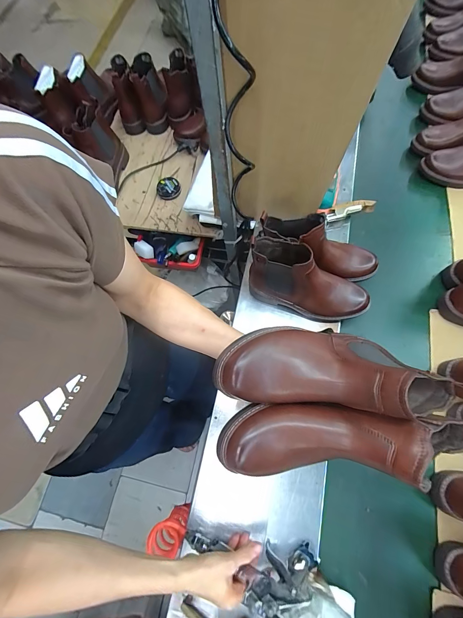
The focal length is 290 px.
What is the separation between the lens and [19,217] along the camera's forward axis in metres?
0.186

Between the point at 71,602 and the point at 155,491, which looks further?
the point at 155,491

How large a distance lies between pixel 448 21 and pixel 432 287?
997 mm

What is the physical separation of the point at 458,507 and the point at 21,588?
1.988ft

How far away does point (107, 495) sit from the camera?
4.072ft

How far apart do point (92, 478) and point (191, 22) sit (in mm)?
1539

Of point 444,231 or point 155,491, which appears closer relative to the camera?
point 444,231

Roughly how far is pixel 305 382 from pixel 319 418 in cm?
4.7

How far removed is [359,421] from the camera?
34.7cm

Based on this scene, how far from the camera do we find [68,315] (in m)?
0.235

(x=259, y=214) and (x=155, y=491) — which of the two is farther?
(x=155, y=491)

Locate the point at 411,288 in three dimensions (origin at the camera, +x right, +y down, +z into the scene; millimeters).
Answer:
(429, -49, 684)

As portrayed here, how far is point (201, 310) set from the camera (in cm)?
43.5

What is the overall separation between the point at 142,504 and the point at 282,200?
4.290 feet

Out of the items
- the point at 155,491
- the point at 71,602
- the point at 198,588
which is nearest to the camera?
the point at 71,602

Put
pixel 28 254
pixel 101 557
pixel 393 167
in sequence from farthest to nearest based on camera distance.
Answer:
pixel 393 167
pixel 101 557
pixel 28 254

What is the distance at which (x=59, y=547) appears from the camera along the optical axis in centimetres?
34.7

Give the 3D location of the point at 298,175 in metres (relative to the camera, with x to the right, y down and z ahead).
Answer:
(0.130, -0.261, 0.562)

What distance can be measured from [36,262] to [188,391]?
536 mm

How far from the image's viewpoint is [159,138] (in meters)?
1.002

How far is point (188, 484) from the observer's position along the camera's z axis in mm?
1250

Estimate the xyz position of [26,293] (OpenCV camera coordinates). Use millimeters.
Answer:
(-142, -11, 199)

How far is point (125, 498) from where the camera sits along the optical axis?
1233mm
